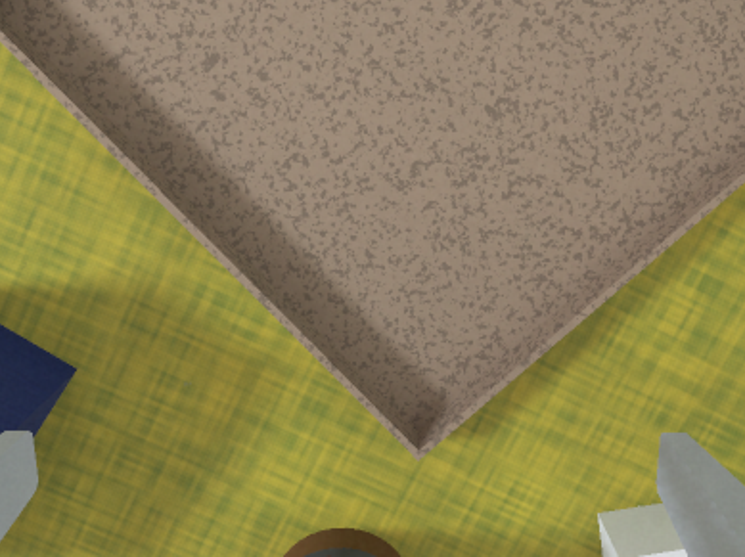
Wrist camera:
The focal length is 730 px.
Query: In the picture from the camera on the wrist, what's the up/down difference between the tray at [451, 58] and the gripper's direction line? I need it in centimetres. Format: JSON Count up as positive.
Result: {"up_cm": 5.5}
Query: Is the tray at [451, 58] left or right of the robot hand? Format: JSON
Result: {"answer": "right"}
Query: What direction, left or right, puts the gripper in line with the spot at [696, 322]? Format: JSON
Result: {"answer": "right"}
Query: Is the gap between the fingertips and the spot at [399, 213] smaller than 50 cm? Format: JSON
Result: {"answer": true}
